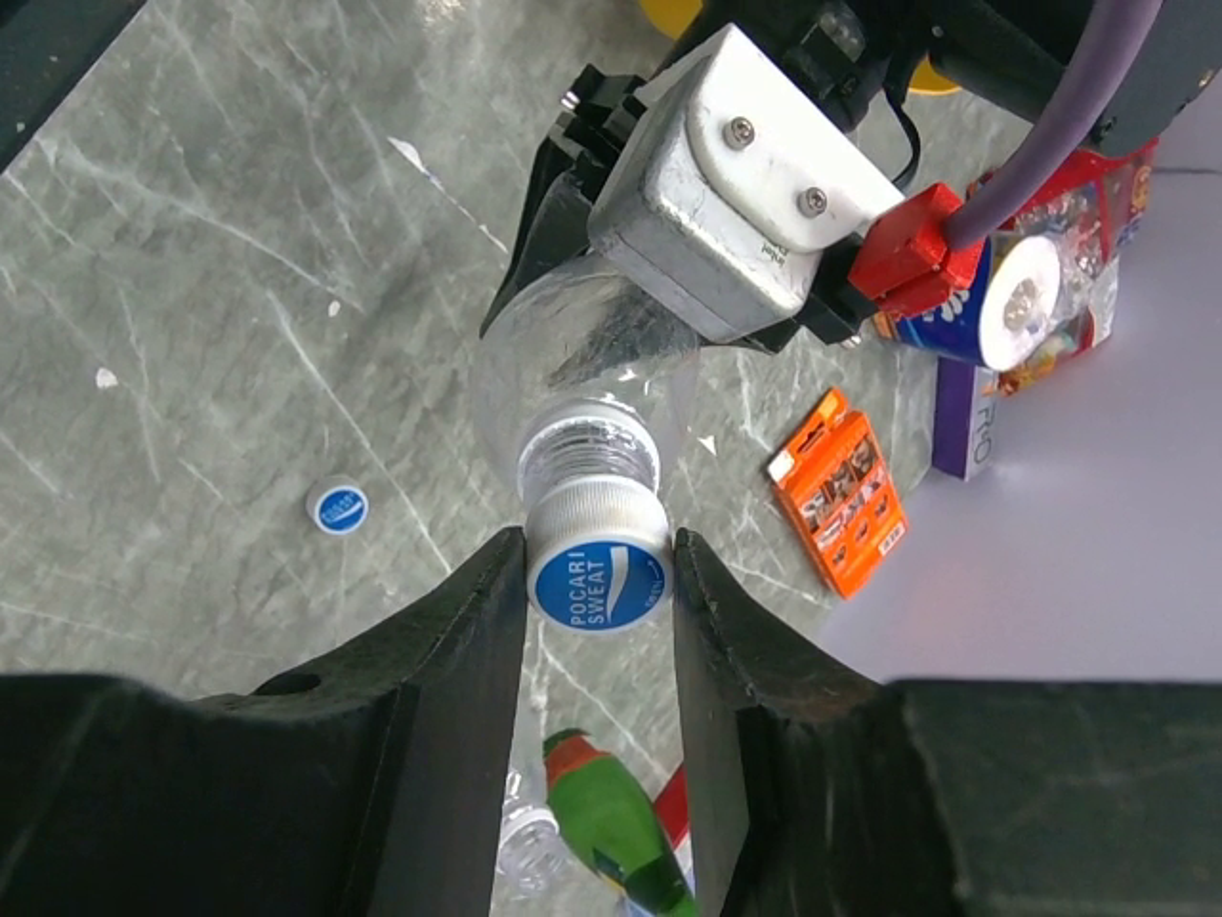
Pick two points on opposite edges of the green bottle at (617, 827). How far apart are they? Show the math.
Real size ~ 6.3 cm
Edge pixels: (571, 848), (653, 812)
Size in pixels = sqrt((653 - 571)**2 + (848 - 812)**2) = 90 px
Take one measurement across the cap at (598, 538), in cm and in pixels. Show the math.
Real size ~ 3.1 cm
Edge pixels: (596, 476), (602, 632)
Size in pixels = sqrt((602 - 596)**2 + (632 - 476)**2) = 156 px
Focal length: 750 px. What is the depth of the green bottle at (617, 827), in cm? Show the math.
Distance = focal length * real size / size in pixels = 750 * 6.3 / 90 = 52.5 cm
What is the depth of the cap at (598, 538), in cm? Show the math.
Distance = focal length * real size / size in pixels = 750 * 3.1 / 156 = 14.9 cm
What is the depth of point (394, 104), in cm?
36.8
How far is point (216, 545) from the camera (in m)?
0.39
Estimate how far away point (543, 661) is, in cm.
55.8
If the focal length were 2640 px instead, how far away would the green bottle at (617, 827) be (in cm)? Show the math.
Distance = focal length * real size / size in pixels = 2640 * 6.3 / 90 = 184.8 cm
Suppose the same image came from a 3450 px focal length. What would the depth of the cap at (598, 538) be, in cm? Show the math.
Distance = focal length * real size / size in pixels = 3450 * 3.1 / 156 = 68.6 cm
